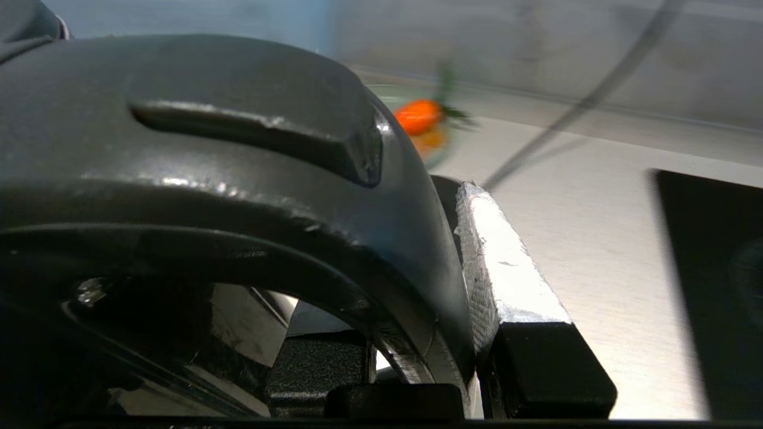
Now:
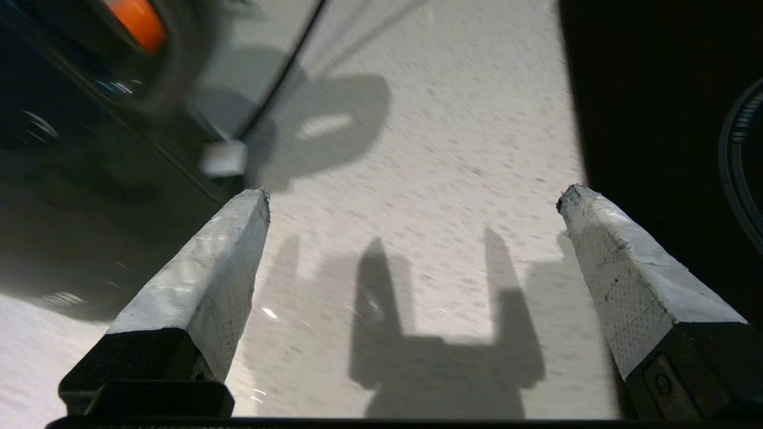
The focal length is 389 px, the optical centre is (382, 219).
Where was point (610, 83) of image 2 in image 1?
[686, 234]
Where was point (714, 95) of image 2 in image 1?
[740, 253]
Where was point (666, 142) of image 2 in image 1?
[716, 271]
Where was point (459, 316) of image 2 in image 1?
[615, 329]
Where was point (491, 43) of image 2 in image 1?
[617, 195]
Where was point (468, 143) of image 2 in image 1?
[609, 246]
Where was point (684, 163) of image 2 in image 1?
[726, 283]
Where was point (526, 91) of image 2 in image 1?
[639, 227]
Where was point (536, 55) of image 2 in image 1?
[643, 208]
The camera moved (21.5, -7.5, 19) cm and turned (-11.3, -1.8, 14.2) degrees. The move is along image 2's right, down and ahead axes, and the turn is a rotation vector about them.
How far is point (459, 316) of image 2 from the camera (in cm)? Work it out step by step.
In image 1: (615, 329)
Lens distortion: small
With the camera's turn undone = (615, 329) rotated by (11.3, 1.8, -14.2) degrees = (637, 191)
Disparity in x = 637 − 459 = 178 px
Pixels from centre = 637 − 382 = 255 px
Depth = (focal length × move right − pixels from centre × move ahead) ÷ disparity = (389 × 21.5 − 255 × 19) ÷ 178 = (8363.5 − 4845) ÷ 178 = 3518.5 ÷ 178 = 19.8 cm
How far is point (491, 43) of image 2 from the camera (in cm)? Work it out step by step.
In image 1: (617, 195)
Lens distortion: small
With the camera's turn undone = (617, 195) rotated by (11.3, 1.8, -14.2) degrees = (622, 52)
Disparity in x = 622 − 491 = 131 px
Pixels from centre = 622 − 382 = 240 px
Depth = (focal length × move right − pixels from centre × move ahead) ÷ disparity = (389 × 21.5 − 240 × 19) ÷ 131 = (8363.5 − 4560) ÷ 131 = 3803.5 ÷ 131 = 29.0 cm
